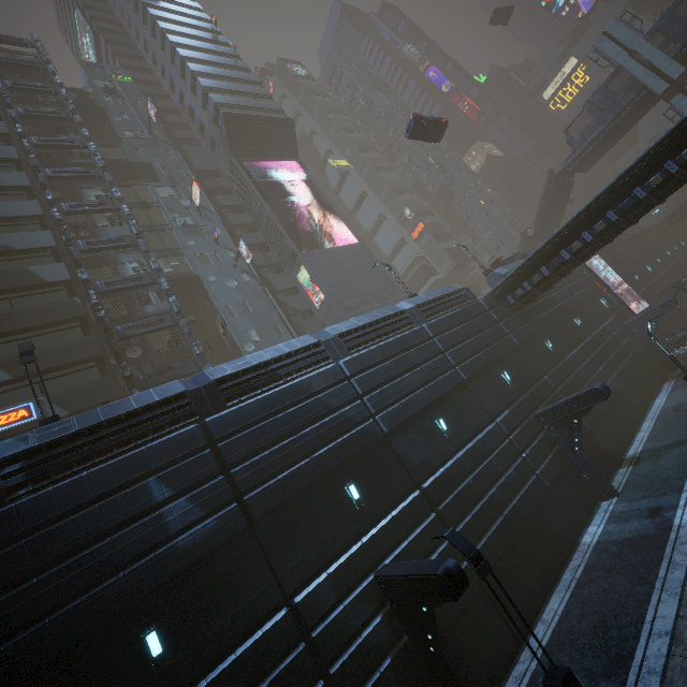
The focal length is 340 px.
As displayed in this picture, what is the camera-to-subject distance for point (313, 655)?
9.62 metres

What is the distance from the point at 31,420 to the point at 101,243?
1462 centimetres

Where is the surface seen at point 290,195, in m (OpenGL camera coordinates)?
(-8.12, 22.56, -52.50)

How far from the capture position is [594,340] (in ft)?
82.5

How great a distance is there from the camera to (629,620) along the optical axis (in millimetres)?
10195

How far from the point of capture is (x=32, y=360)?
1305 cm

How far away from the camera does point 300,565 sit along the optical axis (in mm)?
10461

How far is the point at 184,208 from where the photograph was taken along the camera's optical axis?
109ft

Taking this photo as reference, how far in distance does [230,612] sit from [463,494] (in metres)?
9.17

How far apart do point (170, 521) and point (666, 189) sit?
78.2ft

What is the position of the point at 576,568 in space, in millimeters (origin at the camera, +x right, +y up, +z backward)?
(9250, -8910, -13609)

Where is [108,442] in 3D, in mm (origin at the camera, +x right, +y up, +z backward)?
(-7100, -3006, -10398)

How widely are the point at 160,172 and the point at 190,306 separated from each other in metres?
14.4

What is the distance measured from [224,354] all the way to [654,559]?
1175 inches

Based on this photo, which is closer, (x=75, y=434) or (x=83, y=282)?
(x=75, y=434)

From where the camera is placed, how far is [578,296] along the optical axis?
28.1m

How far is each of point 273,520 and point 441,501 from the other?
21.9 feet

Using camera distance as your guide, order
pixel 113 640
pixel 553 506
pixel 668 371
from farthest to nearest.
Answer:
1. pixel 668 371
2. pixel 553 506
3. pixel 113 640

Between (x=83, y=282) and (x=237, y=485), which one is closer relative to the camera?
(x=237, y=485)

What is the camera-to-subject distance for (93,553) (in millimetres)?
8648

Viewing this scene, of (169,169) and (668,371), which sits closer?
(668,371)

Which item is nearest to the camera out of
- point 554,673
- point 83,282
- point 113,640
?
point 554,673

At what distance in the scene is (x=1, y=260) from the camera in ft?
69.9
